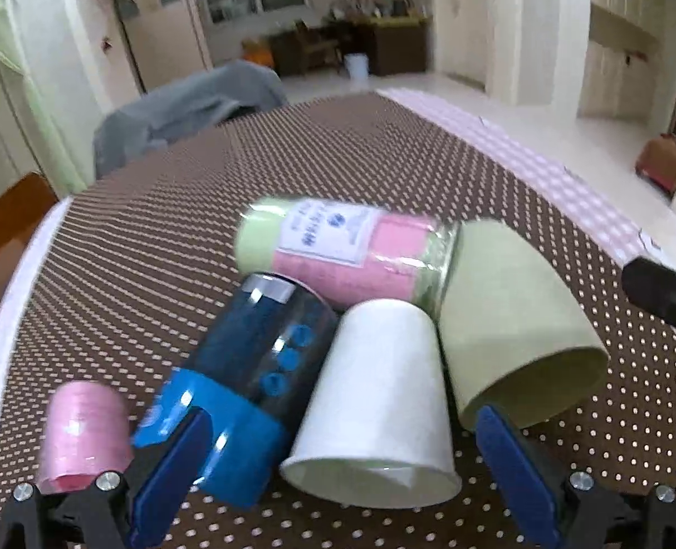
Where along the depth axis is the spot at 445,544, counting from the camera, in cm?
about 12.3cm

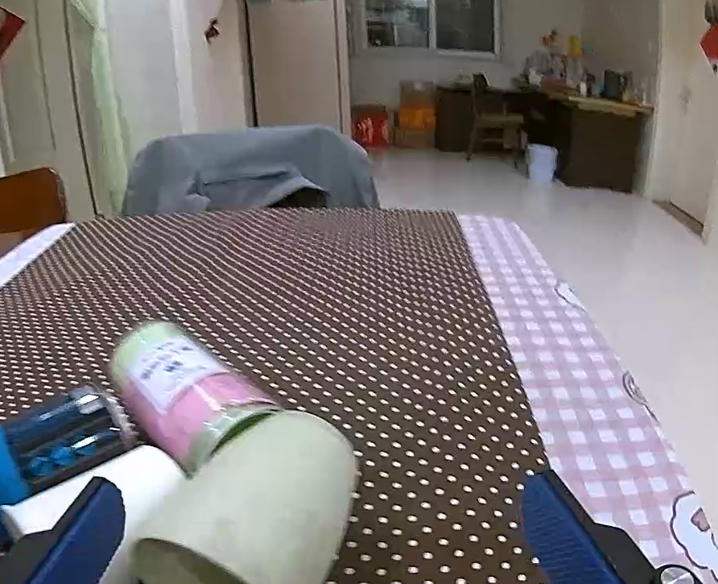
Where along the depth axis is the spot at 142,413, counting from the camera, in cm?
about 26.6cm

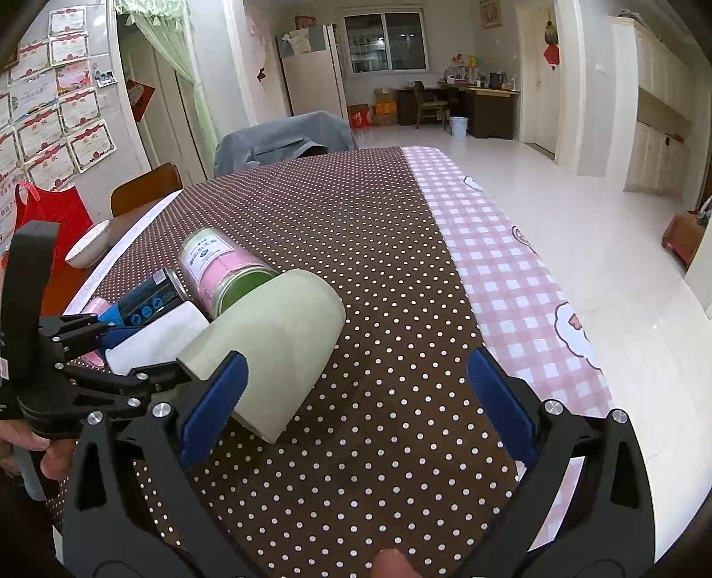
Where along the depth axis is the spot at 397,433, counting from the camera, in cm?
about 15.2cm

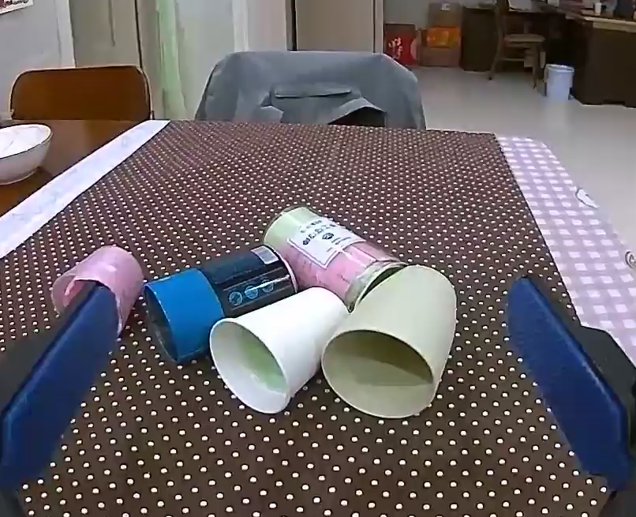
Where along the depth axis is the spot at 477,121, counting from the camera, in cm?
about 299.5cm

